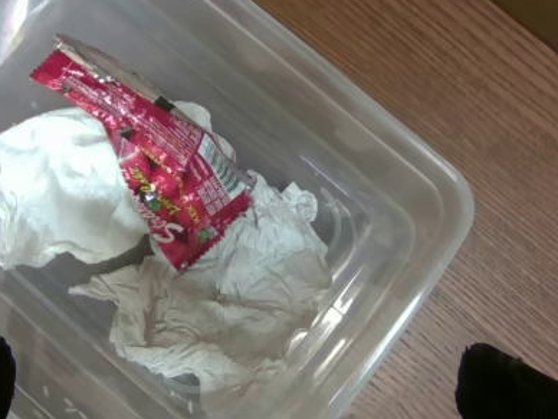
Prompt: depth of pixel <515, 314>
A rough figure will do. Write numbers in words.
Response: Twelve inches

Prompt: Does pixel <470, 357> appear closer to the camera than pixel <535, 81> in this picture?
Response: Yes

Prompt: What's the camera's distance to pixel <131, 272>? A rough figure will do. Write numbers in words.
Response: Ten inches

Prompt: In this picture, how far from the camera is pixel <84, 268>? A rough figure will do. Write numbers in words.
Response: Eleven inches

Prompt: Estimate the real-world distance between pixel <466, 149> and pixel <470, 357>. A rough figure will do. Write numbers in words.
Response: Nine inches

